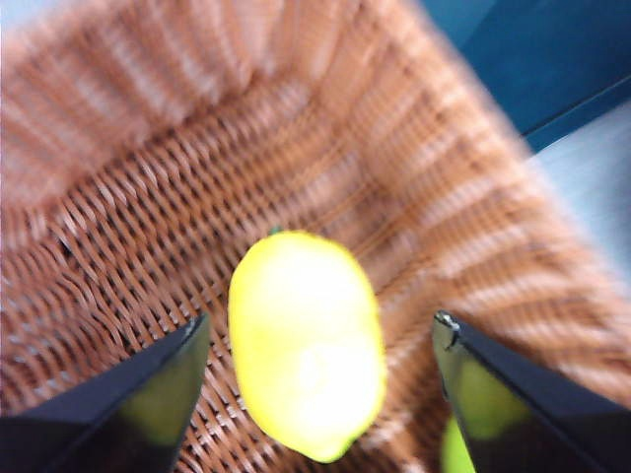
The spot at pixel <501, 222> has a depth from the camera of 16.8 cm.
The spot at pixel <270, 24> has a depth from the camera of 19.8 cm.
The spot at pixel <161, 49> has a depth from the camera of 18.2 cm.
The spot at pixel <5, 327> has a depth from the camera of 16.7 cm.
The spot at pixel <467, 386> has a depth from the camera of 9.1 cm.
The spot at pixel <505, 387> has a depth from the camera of 7.6 cm.
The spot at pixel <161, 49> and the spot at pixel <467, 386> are 16.9 cm apart.
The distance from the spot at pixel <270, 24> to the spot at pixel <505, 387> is 17.9 cm.
